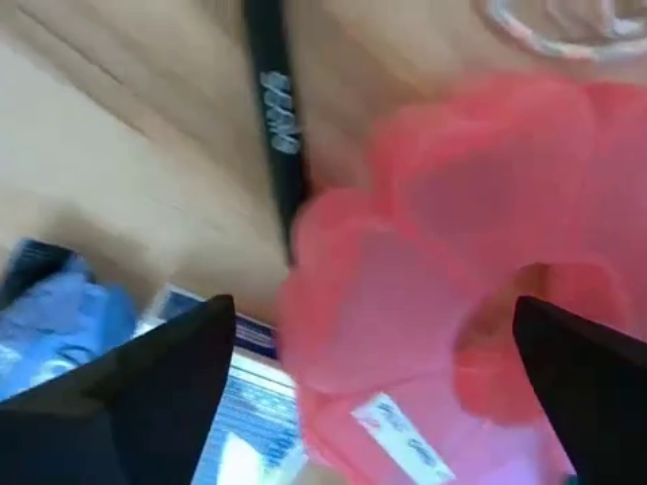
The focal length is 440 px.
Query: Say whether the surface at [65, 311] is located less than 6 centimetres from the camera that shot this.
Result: no
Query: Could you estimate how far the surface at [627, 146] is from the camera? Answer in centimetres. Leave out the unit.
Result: 8.2
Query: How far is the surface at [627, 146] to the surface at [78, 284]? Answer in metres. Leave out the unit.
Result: 0.137
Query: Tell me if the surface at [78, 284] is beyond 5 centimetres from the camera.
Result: yes
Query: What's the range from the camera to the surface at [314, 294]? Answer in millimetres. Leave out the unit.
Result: 94
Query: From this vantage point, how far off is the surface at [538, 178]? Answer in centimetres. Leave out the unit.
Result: 8.2
